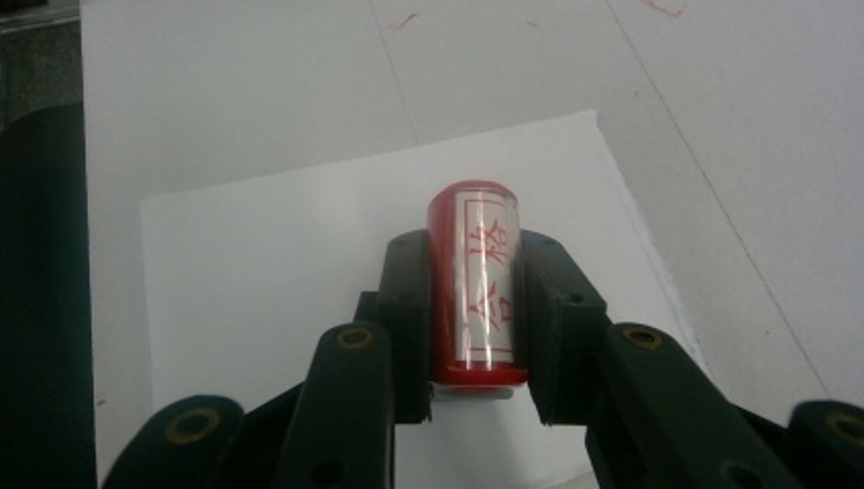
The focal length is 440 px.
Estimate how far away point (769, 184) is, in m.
0.151
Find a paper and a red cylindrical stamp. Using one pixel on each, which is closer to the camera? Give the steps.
Paper: pixel (265, 245), depth ≈ 13.6 cm
Red cylindrical stamp: pixel (471, 208), depth ≈ 9.4 cm
Depths: 9.4 < 13.6
Closer to the camera: red cylindrical stamp
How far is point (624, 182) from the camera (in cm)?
14.6
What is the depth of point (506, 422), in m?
0.120
